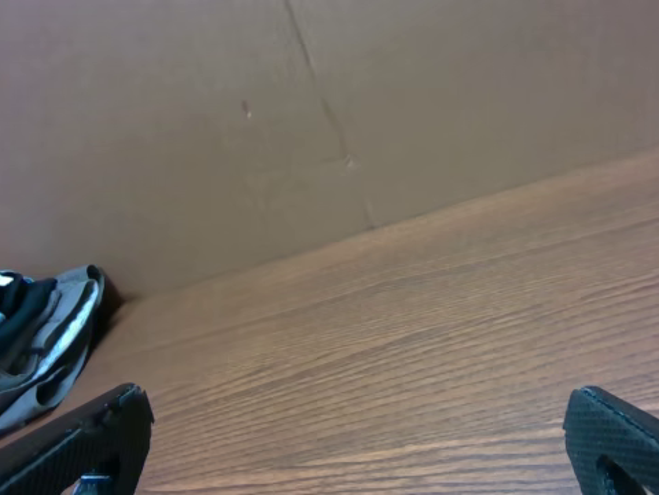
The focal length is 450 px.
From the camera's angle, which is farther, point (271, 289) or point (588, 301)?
point (271, 289)

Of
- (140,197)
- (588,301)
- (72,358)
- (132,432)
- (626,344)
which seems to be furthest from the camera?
(140,197)

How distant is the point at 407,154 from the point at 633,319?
348 mm

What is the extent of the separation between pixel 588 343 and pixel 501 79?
0.348m

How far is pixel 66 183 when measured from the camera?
26.74 inches

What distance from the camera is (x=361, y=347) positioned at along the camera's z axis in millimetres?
421

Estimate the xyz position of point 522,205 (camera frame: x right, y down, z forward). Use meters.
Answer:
(0.241, -0.052, 0.539)

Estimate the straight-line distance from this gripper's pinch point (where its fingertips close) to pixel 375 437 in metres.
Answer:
0.252

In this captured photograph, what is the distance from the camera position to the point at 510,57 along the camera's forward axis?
0.515 m

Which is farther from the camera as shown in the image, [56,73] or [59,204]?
[59,204]

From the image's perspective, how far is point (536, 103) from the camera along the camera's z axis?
0.535 meters

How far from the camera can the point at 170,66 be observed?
0.579 meters

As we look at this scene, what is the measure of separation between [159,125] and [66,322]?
30.7 centimetres

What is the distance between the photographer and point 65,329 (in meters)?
0.642

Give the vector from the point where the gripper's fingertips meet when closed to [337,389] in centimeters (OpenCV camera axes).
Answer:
(0.1, 8.8, 28.8)

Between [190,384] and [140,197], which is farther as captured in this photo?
[140,197]

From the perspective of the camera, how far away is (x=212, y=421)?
41.5cm

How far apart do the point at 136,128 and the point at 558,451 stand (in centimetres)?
61.3

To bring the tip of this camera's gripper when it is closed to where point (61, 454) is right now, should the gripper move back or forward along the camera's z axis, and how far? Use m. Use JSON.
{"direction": "back", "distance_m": 0.024}

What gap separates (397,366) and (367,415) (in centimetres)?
5.3

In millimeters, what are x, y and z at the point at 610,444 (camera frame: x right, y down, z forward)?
(50, 35, 76)

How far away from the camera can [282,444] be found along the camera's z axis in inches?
13.91

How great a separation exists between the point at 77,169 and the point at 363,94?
429 mm

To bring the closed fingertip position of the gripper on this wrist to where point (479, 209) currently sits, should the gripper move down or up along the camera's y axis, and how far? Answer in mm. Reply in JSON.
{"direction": "up", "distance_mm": 84}

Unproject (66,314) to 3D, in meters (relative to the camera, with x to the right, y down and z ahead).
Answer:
(-0.374, 0.095, 0.657)

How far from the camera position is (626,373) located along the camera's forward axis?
0.924 ft

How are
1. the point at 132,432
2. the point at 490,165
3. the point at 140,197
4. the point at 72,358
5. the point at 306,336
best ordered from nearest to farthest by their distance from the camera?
the point at 132,432
the point at 306,336
the point at 490,165
the point at 72,358
the point at 140,197
